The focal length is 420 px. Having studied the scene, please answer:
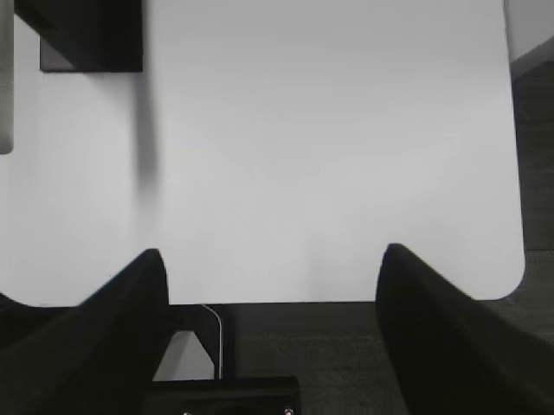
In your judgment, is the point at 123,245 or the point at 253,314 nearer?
the point at 123,245

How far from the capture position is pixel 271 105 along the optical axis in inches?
14.62

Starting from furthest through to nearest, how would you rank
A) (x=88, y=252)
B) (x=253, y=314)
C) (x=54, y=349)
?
1. (x=253, y=314)
2. (x=88, y=252)
3. (x=54, y=349)

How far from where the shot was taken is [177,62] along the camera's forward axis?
0.37 m

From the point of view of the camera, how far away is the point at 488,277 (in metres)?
0.37

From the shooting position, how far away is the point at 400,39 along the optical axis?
15.18 inches

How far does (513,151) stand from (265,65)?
23.4 centimetres

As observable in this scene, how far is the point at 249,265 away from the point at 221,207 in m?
0.06

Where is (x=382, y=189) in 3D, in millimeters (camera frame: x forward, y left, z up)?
(370, -90, 2)

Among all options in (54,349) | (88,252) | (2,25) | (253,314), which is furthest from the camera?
(253,314)

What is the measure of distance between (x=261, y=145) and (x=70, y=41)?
16.4 cm

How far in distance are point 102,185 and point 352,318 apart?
2.357 ft

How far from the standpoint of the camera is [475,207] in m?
0.37

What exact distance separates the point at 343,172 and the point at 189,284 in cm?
16.1

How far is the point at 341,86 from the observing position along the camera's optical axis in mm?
377

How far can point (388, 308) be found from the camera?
0.363ft

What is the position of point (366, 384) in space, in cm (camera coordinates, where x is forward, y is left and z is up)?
(93.6, -19.2, -42.2)

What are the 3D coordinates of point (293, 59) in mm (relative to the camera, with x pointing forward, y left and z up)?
(377, -13, 117)

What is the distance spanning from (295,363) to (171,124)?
2.352 ft

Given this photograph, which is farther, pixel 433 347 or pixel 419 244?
pixel 419 244

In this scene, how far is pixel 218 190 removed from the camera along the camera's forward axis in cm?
36.0

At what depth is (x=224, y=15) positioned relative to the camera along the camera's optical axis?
1.237 ft

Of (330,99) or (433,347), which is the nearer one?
(433,347)
